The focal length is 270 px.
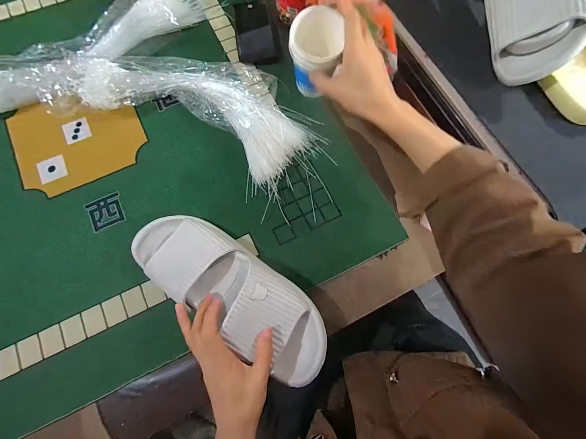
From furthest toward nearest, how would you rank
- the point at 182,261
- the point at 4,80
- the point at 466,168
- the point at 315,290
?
the point at 4,80 > the point at 315,290 > the point at 182,261 > the point at 466,168

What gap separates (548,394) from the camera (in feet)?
0.755

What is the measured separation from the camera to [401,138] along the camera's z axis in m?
0.330

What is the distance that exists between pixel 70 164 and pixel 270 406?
1.879 feet

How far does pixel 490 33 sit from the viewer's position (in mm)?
389

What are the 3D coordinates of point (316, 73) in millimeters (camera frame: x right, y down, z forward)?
(32, -199, 363)

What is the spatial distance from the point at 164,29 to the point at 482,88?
570 mm

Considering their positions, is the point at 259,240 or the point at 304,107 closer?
the point at 259,240

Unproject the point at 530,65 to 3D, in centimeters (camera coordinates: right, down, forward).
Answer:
(33.0, -21.4, 37.2)

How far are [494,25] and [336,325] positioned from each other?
49.0 centimetres

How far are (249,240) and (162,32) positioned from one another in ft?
1.461

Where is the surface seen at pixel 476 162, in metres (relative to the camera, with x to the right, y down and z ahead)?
(0.198, -0.061, 0.288)

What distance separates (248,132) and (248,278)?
25.0cm

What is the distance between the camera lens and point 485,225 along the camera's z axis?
28.3 centimetres

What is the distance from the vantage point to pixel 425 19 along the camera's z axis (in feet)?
1.453

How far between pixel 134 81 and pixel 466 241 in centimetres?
56.1

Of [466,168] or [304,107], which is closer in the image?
[466,168]

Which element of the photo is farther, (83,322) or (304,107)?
(304,107)

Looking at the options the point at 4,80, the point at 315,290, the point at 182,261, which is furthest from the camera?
the point at 4,80

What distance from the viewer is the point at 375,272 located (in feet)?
1.406

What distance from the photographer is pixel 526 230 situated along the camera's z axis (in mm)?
259

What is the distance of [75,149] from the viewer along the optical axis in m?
0.484

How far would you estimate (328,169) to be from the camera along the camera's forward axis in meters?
0.465
